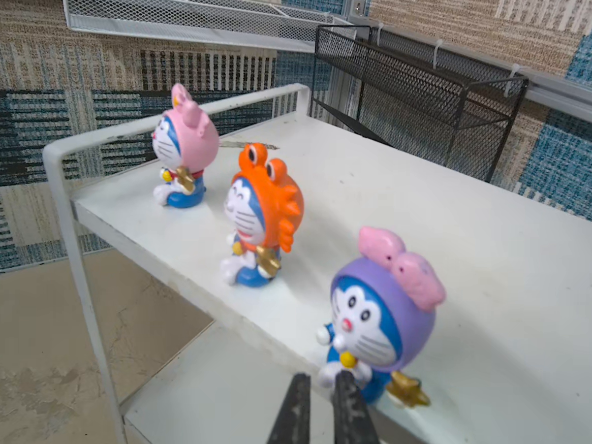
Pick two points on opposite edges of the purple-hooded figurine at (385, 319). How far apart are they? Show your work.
Real size ~ 2.6 cm
Endpoints: (330, 298), (428, 336)
Size in pixels = sqrt((428 - 330)**2 + (336 - 298)**2) = 105 px
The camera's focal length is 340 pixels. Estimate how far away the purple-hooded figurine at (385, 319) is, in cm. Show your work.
Distance = focal length * real size / size in pixels = 340 * 2.6 / 105 = 8.4 cm
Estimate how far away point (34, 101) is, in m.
0.514
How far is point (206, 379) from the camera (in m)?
0.278
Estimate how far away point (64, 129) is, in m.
0.552
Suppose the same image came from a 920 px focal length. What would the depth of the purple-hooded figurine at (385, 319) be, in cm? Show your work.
Distance = focal length * real size / size in pixels = 920 * 2.6 / 105 = 22.8 cm
